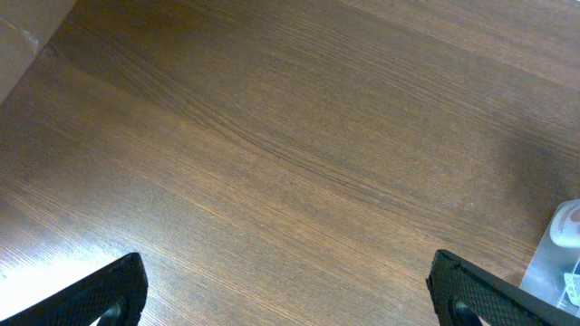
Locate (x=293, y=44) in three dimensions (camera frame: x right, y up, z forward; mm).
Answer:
(4, 183, 451)

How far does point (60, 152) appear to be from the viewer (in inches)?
16.77

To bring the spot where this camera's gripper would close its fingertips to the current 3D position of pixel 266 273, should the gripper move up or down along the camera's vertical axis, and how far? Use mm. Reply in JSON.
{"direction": "down", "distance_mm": 106}

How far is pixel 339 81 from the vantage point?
0.433 metres

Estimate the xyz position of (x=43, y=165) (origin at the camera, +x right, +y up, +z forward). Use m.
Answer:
(-0.358, -0.002, 0.422)

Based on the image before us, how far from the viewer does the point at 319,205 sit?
1.291 ft

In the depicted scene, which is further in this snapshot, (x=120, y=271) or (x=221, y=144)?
(x=221, y=144)

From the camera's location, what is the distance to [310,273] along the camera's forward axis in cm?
37.5

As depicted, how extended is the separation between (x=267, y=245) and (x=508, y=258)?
0.306 meters

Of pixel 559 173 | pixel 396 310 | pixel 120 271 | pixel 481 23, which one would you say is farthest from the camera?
pixel 481 23

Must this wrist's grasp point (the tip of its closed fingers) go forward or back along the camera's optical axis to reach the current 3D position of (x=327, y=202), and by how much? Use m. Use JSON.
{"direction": "forward", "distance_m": 0.299}

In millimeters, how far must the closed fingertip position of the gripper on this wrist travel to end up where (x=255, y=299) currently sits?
311

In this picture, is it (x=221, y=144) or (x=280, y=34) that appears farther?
(x=280, y=34)

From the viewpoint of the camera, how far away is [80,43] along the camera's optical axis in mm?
468

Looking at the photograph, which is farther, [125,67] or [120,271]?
[125,67]

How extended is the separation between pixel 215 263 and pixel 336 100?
0.281 meters

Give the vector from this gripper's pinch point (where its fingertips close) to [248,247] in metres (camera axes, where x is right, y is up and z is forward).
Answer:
(-0.054, -0.076, 0.290)

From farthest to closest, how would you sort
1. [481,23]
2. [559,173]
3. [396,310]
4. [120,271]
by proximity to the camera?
[481,23] → [559,173] → [396,310] → [120,271]

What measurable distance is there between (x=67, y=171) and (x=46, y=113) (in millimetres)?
103

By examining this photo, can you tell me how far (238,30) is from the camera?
46.1 cm

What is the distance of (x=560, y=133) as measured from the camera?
0.401 m

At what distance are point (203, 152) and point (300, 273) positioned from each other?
211 millimetres

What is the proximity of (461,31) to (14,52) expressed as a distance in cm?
67.4

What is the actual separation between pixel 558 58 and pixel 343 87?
1.043 ft

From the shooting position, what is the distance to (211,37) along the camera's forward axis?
46.0 cm

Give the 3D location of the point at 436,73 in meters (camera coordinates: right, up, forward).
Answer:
(0.214, 0.132, 0.429)

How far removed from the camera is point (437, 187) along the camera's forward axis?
392mm
